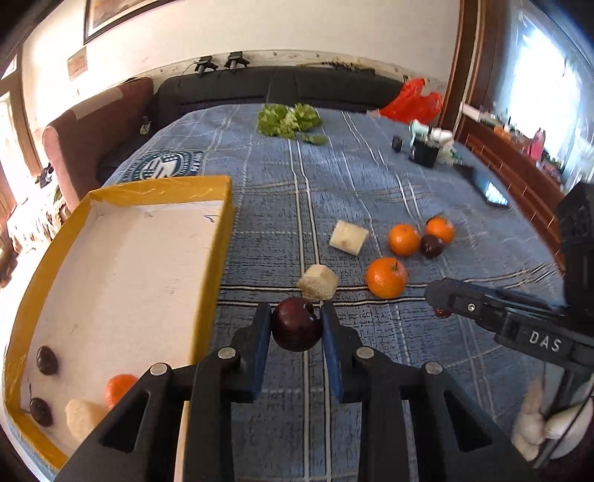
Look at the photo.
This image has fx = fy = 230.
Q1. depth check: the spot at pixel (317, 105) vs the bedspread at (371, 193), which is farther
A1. the spot at pixel (317, 105)

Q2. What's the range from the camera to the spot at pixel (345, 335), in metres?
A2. ~0.086 metres

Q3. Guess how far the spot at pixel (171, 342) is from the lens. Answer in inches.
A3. ~5.8 inches

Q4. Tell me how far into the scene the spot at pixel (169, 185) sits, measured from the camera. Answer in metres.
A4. ~0.237 metres

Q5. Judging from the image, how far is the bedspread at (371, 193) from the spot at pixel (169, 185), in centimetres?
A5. ~26.5 centimetres

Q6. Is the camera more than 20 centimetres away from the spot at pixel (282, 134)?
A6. yes

